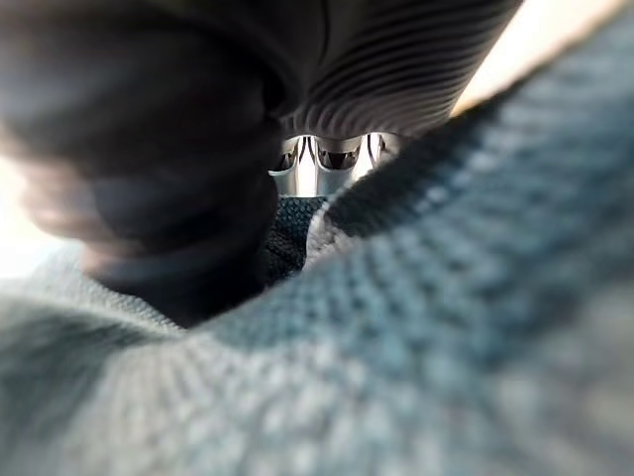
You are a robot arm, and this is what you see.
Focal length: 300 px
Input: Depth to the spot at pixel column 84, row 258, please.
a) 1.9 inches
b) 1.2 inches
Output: a) 1.9 inches
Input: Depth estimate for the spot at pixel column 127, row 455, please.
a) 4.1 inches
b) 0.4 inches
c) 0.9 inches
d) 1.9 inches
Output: c) 0.9 inches
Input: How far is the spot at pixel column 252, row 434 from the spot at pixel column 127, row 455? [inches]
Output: 0.4 inches
